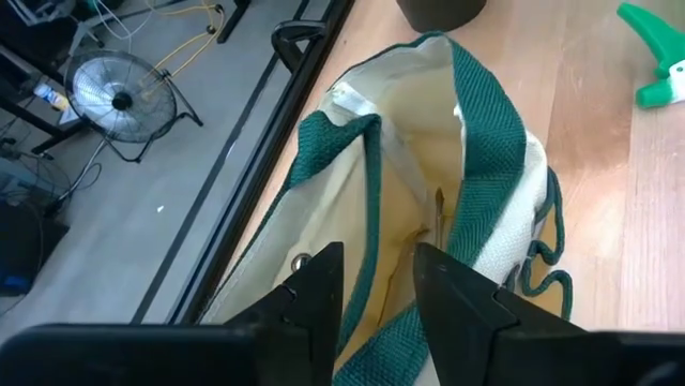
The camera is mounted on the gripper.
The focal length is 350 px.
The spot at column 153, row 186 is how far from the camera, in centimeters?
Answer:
~196.4 cm
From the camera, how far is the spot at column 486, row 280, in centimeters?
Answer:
~7.8 cm
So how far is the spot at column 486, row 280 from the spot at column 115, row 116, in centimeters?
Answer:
~231.5 cm
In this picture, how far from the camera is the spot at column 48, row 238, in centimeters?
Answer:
~208.4 cm
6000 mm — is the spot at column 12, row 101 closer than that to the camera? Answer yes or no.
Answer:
Yes
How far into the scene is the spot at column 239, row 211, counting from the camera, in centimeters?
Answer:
~33.4 cm
